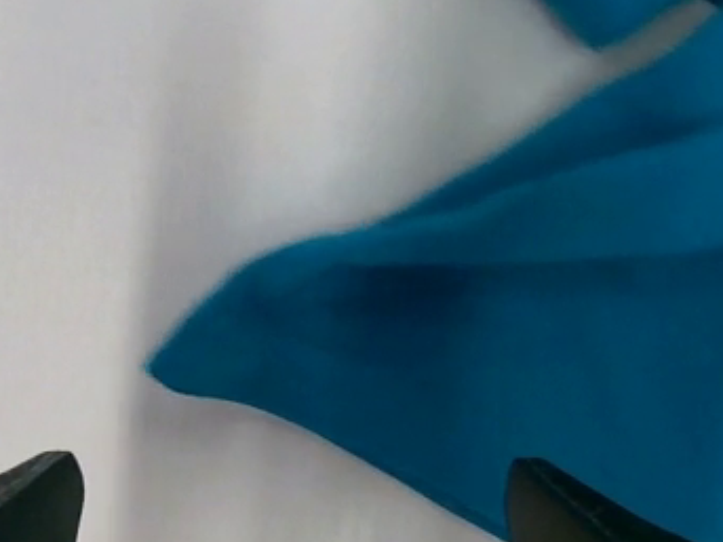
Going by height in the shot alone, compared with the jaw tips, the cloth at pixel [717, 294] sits higher.
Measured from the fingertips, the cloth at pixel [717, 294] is 9.9 centimetres away.
